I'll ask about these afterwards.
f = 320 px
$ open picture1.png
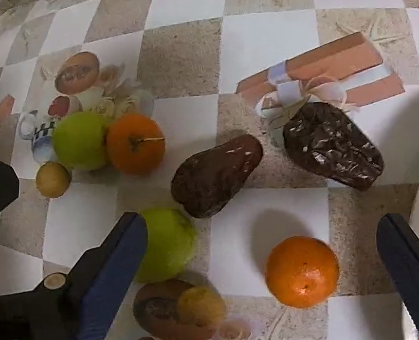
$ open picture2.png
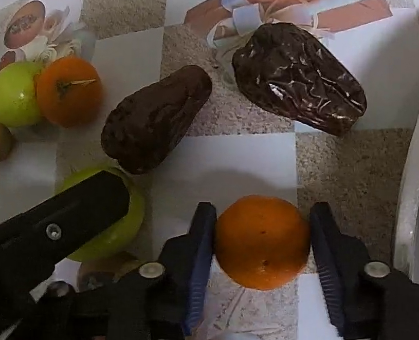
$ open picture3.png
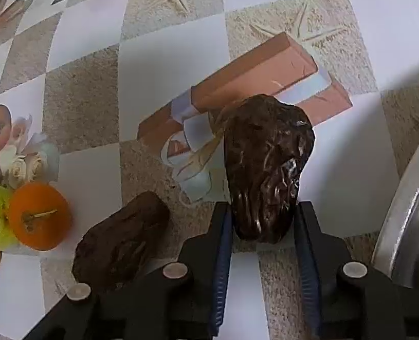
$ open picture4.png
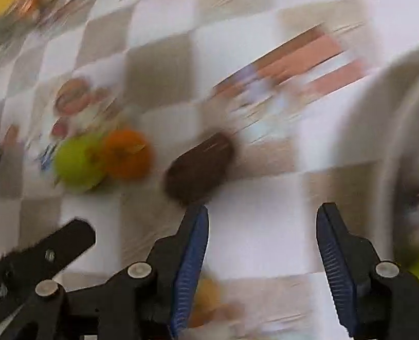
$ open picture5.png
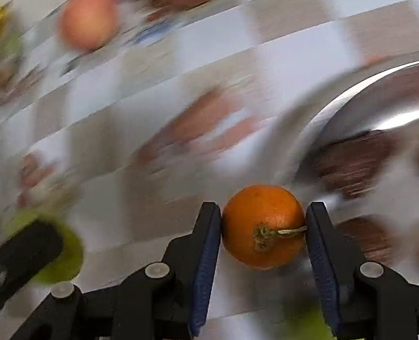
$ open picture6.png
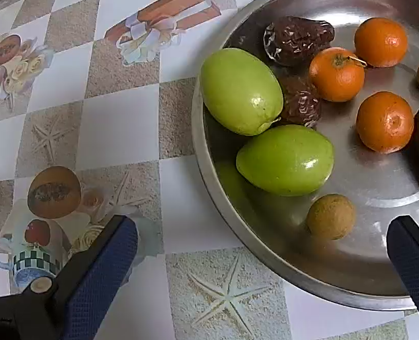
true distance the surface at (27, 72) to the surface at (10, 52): 5 centimetres
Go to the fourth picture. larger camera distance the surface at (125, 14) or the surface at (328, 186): the surface at (125, 14)
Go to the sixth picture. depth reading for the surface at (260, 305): 16 centimetres
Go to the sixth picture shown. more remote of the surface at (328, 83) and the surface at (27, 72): the surface at (27, 72)
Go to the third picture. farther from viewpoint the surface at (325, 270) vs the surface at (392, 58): the surface at (392, 58)
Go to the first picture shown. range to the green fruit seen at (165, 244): 15 centimetres
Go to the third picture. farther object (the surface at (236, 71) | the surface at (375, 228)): the surface at (236, 71)
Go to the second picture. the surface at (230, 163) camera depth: 14 centimetres
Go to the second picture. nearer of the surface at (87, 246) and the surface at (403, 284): the surface at (403, 284)
